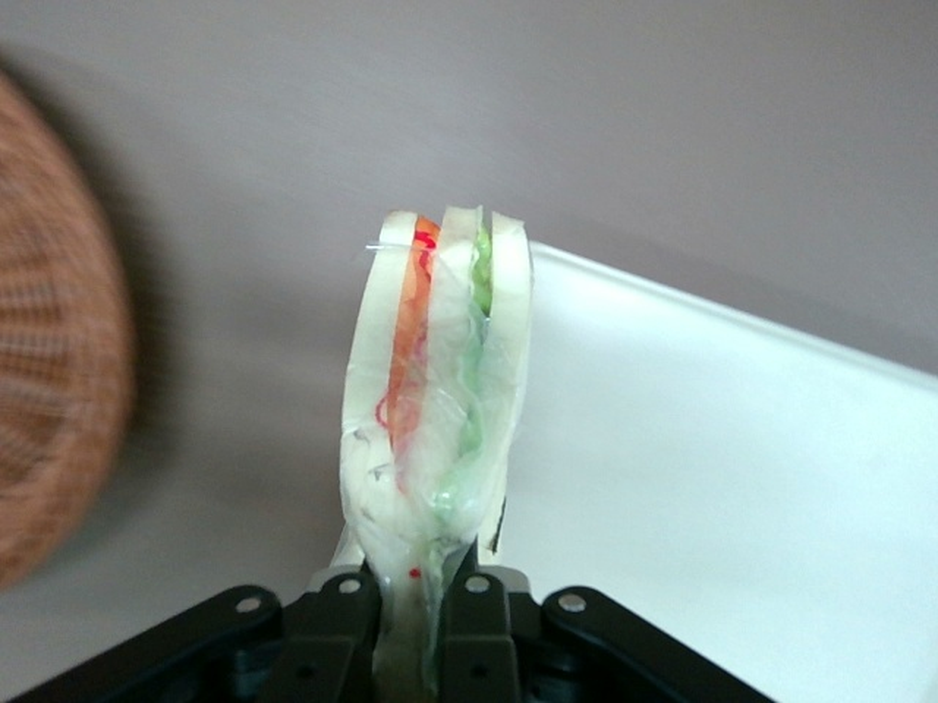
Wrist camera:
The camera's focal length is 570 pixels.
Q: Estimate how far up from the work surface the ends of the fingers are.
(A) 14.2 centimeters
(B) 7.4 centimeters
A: (A) 14.2 centimeters
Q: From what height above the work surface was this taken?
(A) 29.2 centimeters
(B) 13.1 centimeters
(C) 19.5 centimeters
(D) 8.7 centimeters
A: (A) 29.2 centimeters
